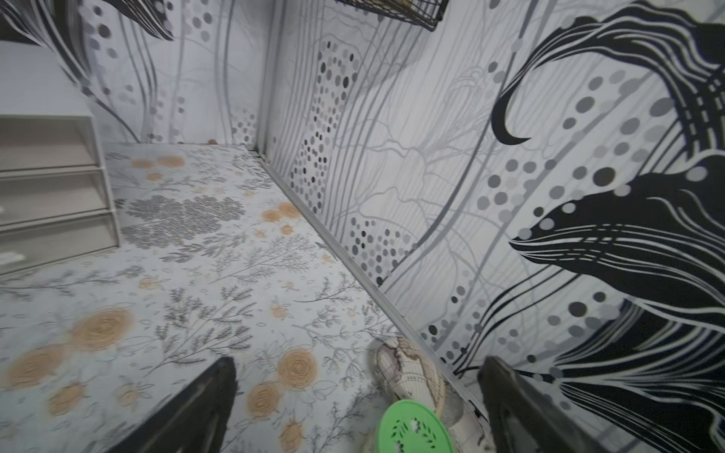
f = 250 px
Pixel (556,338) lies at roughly 11.6 inches from the camera.
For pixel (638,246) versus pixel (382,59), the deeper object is pixel (382,59).
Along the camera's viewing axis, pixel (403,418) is 8.7 inches out.
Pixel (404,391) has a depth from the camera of 10.1 inches.
